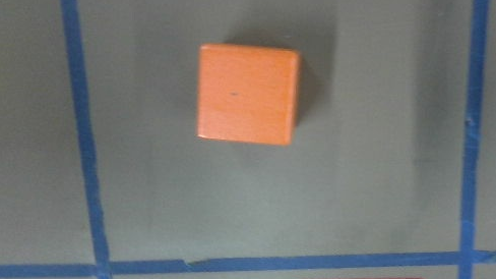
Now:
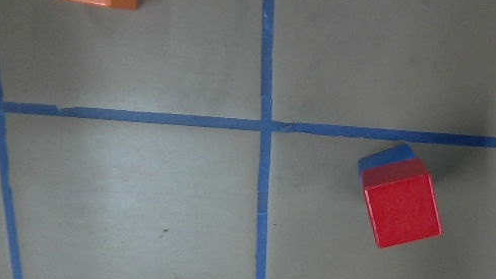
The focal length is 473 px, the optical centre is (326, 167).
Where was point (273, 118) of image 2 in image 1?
[476, 247]
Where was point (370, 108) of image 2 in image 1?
out of view
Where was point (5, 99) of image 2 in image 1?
[112, 258]
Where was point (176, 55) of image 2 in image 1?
[347, 181]
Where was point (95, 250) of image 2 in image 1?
out of view
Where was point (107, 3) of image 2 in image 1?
[285, 141]
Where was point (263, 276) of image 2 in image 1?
out of view
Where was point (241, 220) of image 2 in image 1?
out of view
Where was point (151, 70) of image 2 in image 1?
[314, 203]
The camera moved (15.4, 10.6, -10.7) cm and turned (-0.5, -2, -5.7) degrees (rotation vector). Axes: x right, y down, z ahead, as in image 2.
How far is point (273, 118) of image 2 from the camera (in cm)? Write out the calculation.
In image 1: (476, 247)
Lens distortion: small
Corrected for the turn = (476, 247) rotated by (0.5, 2, 5.7) degrees = (485, 259)
Disparity in x = 485 − 273 = 212 px
Pixels from centre = 485 − 326 = 159 px
Depth = (focal length × move right − pixels from centre × move ahead) ÷ disparity = (473 × 15.4 − 159 × (-10.7)) ÷ 212 = (7284.2 − (-1701.3)) ÷ 212 = 8985.5 ÷ 212 = 42.4 cm
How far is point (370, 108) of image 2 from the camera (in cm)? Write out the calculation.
In image 1: out of view, so can't triangulate
Estimated depth ≈ 41.8 cm
